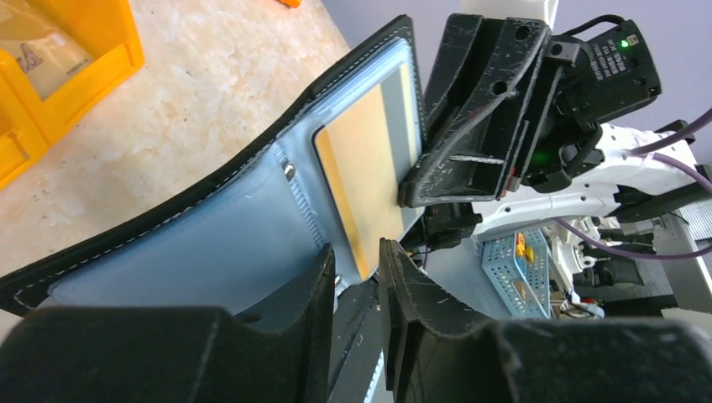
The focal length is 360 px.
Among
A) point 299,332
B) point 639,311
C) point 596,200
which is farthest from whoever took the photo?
point 639,311

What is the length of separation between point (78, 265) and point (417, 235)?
0.49 metres

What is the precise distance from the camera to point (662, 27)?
1.839ft

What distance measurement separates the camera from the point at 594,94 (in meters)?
0.25

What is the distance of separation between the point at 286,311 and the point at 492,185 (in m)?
0.17

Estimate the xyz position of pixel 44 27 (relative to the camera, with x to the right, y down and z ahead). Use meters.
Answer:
(-0.258, -0.141, 0.291)

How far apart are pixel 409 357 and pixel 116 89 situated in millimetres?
370

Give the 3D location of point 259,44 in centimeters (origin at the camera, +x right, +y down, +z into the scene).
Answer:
(-14.3, -22.0, 50.5)

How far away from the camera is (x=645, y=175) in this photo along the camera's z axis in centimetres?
40.0

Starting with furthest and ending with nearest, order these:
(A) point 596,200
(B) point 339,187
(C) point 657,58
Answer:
(C) point 657,58
(A) point 596,200
(B) point 339,187

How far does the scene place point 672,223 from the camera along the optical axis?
861 millimetres

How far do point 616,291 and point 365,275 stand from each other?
14.631 feet

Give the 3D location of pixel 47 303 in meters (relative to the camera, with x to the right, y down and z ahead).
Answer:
(-0.074, 0.024, 0.085)

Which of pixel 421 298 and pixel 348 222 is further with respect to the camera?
pixel 348 222

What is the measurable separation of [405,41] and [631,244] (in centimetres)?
123.3

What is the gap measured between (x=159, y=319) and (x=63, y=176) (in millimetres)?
328

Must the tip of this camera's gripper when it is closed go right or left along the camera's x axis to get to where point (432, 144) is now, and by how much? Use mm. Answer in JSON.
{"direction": "right", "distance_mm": 35}

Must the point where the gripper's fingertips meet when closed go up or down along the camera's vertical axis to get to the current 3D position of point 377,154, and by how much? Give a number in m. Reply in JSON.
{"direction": "up", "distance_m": 0.038}

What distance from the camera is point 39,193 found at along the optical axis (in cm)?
26.6

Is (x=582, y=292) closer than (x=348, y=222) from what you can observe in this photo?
No

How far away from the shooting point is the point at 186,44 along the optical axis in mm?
409

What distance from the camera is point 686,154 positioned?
0.41m

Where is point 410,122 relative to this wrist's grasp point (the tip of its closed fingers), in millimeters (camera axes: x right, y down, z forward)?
(21, -53, 5)

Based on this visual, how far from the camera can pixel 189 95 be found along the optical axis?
0.39 m

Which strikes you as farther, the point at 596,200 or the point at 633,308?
the point at 633,308

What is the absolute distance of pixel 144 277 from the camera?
9.2 cm

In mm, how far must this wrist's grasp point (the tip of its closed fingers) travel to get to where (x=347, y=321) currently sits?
346
